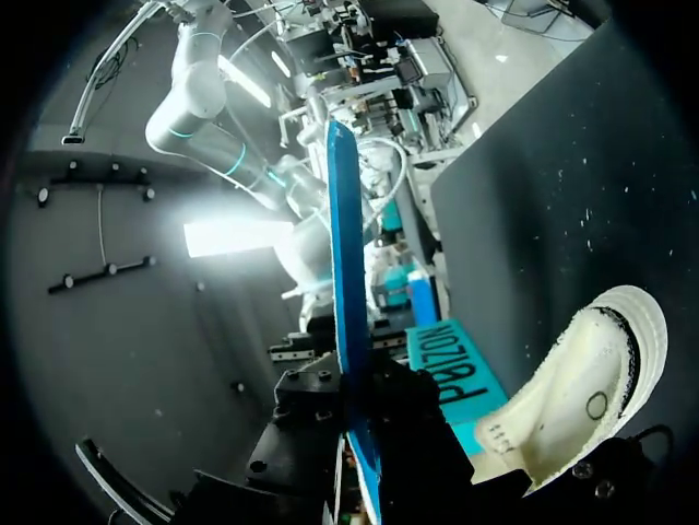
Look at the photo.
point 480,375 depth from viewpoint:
361 mm
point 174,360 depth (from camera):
1688 mm
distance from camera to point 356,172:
76 mm
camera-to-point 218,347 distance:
2372 mm
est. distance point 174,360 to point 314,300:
2438 mm
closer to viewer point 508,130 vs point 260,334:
Point 508,130
